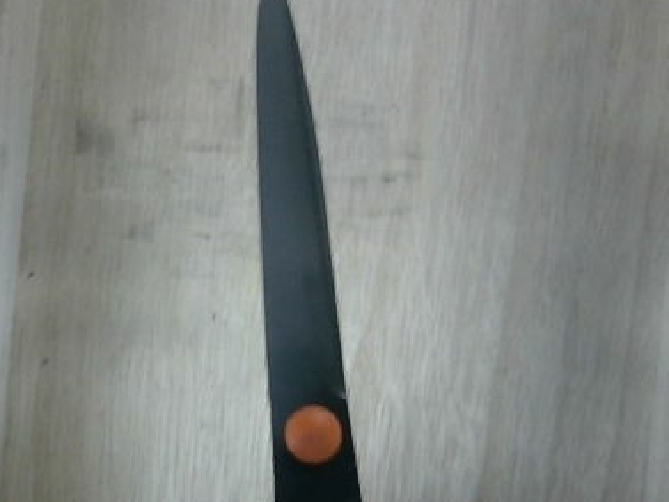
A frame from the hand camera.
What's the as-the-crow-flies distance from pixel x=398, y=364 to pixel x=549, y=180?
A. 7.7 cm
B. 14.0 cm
A. 7.7 cm
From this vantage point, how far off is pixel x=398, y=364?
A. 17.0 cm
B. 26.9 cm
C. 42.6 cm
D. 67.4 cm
B. 26.9 cm
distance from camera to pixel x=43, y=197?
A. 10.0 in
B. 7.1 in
A. 10.0 in
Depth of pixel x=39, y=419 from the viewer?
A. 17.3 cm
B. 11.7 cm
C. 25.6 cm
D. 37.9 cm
C. 25.6 cm
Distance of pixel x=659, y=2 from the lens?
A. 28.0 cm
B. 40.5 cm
A. 28.0 cm
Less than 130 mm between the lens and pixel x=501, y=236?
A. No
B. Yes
A. No
